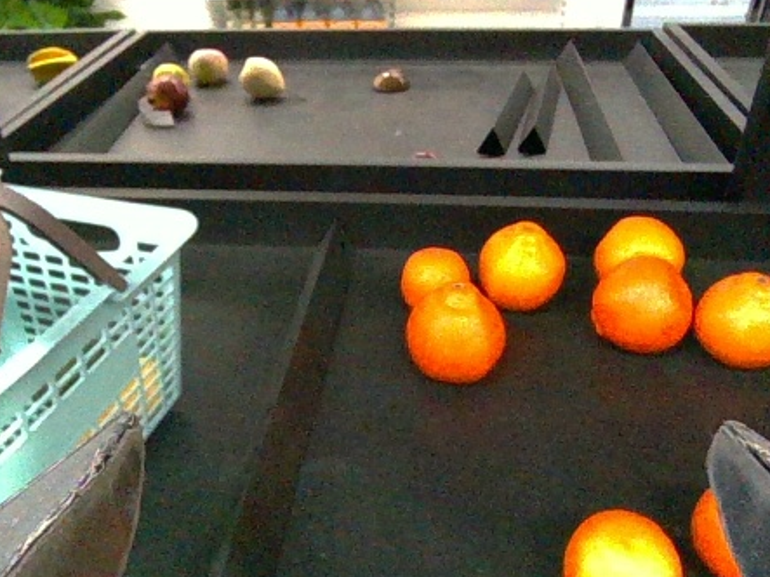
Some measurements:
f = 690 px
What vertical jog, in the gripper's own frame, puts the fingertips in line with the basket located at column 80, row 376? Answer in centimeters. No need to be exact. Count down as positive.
23
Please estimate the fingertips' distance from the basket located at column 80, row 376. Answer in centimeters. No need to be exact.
44
